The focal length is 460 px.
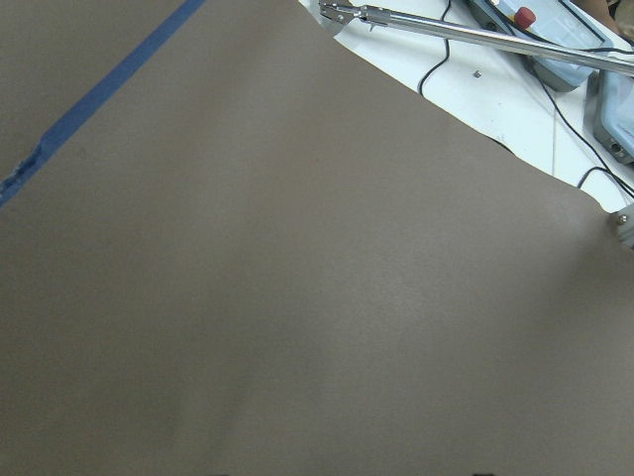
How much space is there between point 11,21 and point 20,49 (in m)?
0.020

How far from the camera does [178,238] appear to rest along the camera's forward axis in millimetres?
226

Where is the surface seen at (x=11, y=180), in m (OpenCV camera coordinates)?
(-0.138, -0.027, 0.207)

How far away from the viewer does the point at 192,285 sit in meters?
0.218

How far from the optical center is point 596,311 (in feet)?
1.075

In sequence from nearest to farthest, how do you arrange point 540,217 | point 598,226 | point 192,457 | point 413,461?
point 192,457
point 413,461
point 540,217
point 598,226

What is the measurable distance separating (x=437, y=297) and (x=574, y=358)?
10.6cm

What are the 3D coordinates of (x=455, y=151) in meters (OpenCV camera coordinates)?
(0.104, -0.067, 0.348)

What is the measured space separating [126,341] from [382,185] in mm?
180

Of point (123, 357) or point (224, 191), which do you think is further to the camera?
point (224, 191)

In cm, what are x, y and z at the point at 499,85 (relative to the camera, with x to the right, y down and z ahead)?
(24.9, -21.1, 62.9)

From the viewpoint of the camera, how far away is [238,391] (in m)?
0.204

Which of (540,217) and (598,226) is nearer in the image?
(540,217)

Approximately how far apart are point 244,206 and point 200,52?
11.3cm

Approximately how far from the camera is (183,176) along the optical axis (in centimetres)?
24.4

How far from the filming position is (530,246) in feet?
1.087

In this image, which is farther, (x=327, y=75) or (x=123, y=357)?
(x=327, y=75)

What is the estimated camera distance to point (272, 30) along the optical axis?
327 millimetres

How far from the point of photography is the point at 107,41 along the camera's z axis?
0.264 m

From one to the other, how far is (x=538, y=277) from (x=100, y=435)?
28.1 centimetres

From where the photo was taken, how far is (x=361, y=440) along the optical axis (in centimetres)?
21.6

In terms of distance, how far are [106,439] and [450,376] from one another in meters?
0.171

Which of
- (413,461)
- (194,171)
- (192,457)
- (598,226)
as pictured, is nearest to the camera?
(192,457)
